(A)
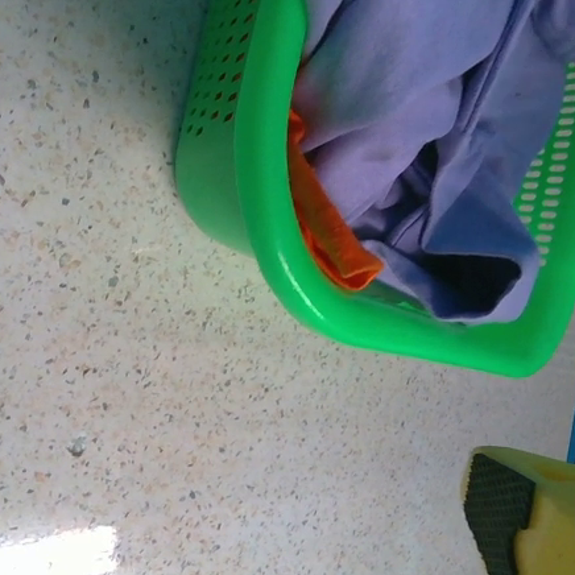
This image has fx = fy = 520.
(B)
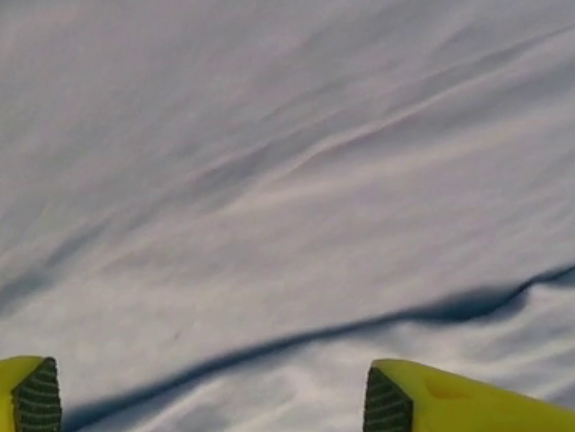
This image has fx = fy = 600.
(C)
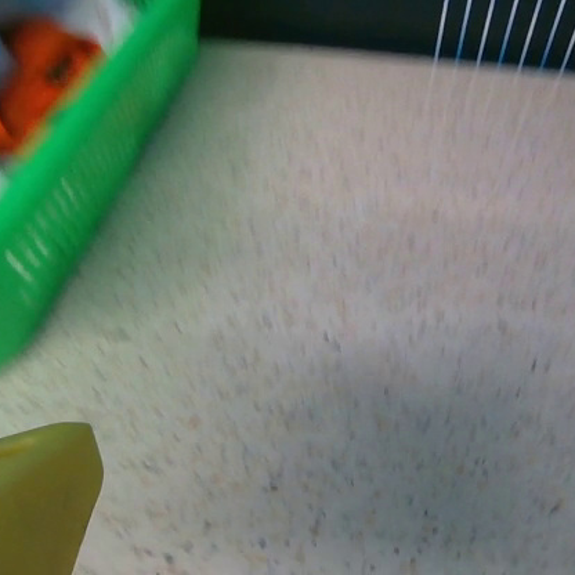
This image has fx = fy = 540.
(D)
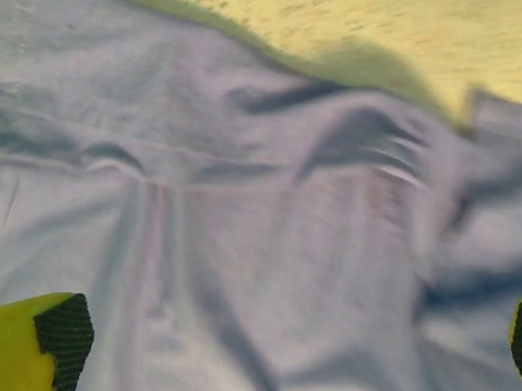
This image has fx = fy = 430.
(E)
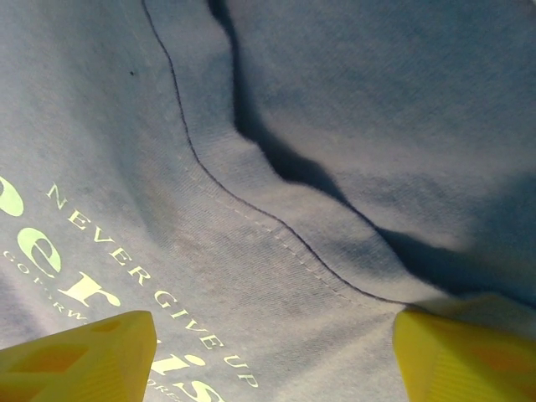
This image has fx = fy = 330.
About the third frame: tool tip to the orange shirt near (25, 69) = 29 cm.
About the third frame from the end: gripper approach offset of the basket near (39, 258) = 13 cm.
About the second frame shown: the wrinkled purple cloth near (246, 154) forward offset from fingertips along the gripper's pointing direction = 10 cm.
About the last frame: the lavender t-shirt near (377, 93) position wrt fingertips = 2 cm to the right; 6 cm up; 0 cm back.
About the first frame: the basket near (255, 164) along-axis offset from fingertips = 7 cm.
